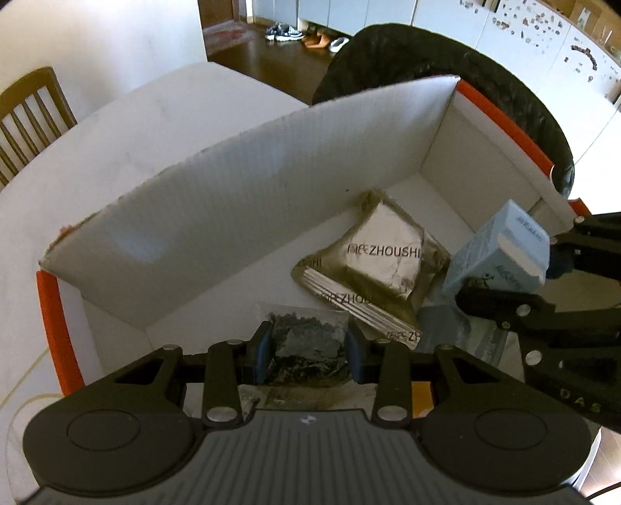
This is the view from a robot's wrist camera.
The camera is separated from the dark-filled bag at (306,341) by 5.3 in.
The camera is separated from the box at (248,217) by 6.5 in.
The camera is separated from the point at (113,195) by 9.3 in.
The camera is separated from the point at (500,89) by 13.4 in.
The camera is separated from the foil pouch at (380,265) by 6.9 in.
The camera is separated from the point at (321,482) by 1.6 in.
